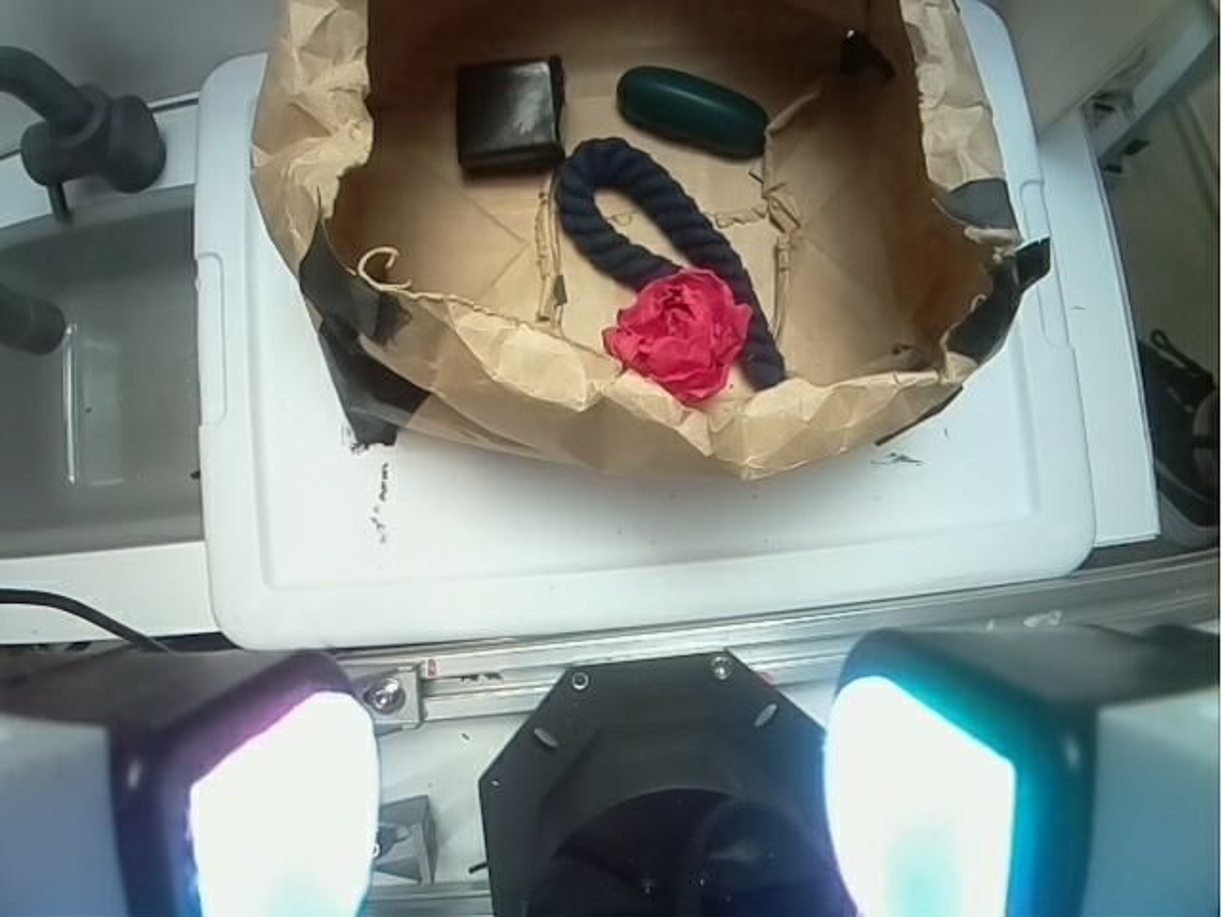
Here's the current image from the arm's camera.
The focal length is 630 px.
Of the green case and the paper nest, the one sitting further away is the green case.
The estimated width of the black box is 4.5 centimetres.
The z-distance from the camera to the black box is 26.8 centimetres.
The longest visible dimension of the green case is 7.0 centimetres.
